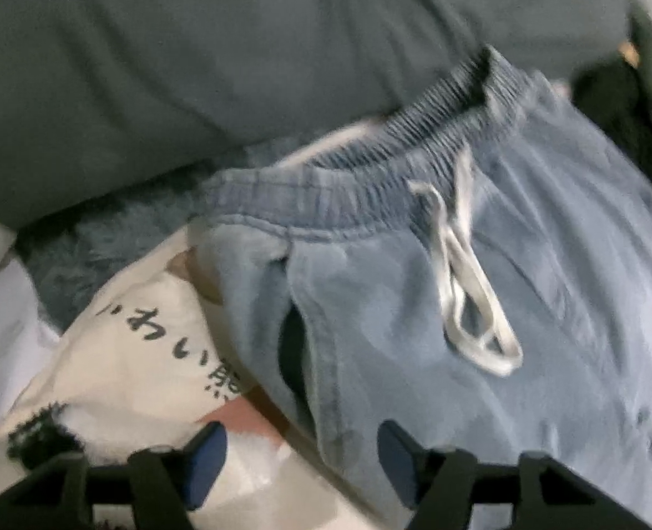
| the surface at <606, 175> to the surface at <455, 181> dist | 0.210 meters |
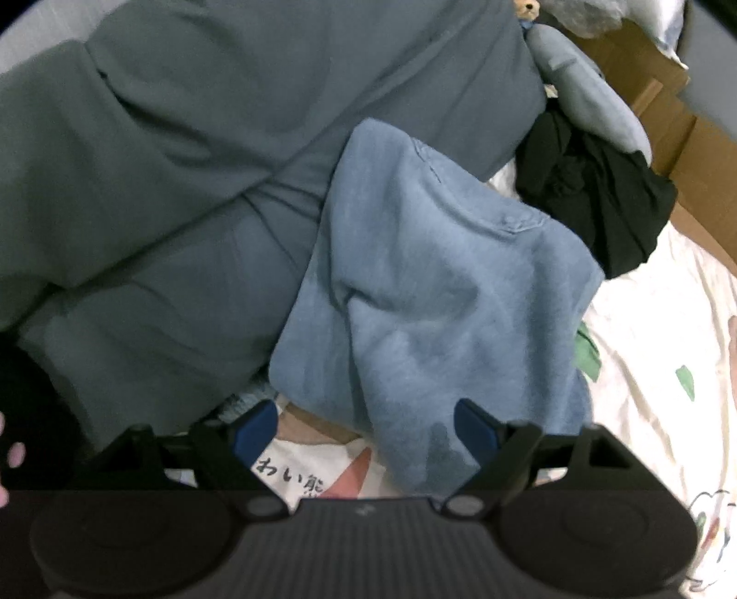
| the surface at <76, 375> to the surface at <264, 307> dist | 0.205 meters |
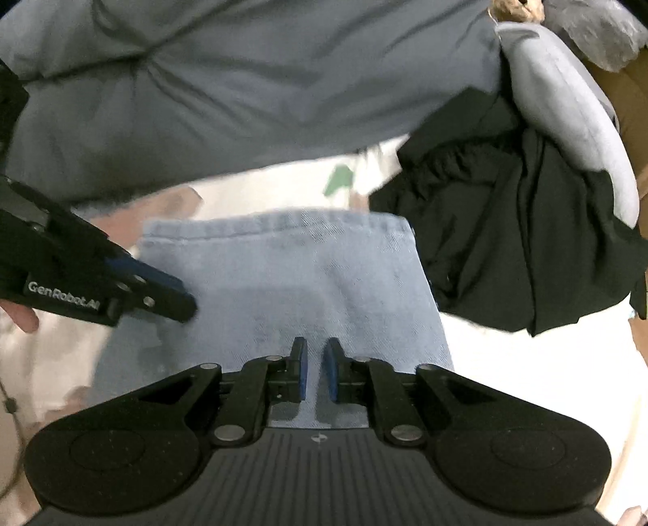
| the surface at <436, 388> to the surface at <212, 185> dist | 0.354 meters |
